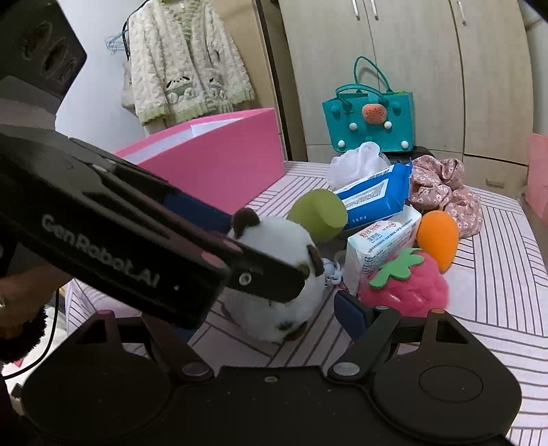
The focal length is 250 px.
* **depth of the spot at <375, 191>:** 18.7 centimetres
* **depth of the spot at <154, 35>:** 69.2 centimetres
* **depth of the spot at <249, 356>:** 15.3 centimetres
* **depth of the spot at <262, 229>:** 14.2 centimetres
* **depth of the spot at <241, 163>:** 31.2 centimetres
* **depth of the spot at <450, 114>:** 70.5 centimetres
